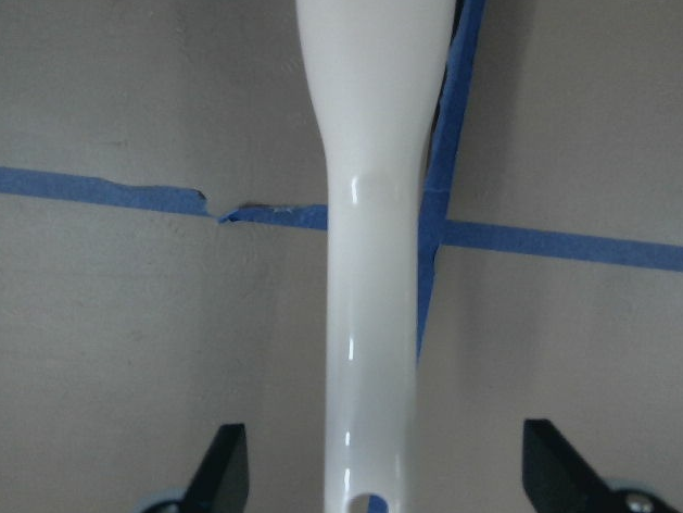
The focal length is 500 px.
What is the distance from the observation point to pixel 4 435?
0.226m

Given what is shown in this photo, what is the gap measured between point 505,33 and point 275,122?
3.19 inches

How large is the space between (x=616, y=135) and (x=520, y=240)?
0.156 feet

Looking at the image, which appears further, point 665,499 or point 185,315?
point 665,499

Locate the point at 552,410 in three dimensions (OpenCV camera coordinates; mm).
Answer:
(88, 65, 211)

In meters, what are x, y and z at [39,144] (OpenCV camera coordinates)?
(-0.108, -0.040, 0.180)

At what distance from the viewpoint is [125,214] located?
0.188 m

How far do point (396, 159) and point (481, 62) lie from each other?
68 mm

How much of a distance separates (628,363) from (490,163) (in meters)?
0.102

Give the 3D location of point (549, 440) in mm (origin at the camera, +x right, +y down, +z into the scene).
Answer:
(57, 50, 137)

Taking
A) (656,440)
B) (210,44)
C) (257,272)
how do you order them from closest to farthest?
1. (210,44)
2. (257,272)
3. (656,440)

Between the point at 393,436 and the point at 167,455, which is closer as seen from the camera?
the point at 393,436

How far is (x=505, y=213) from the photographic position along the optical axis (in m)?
0.182

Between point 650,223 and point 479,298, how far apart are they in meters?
0.067

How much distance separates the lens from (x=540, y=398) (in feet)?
0.686

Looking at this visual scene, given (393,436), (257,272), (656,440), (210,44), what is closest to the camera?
(393,436)

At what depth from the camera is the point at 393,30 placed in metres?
0.114

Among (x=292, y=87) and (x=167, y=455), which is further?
(x=167, y=455)

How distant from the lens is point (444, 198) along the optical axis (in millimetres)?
181

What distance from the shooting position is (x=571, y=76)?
166mm

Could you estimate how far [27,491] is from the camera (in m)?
0.237

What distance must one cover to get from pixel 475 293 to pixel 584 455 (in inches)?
3.70

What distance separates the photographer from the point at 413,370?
128mm
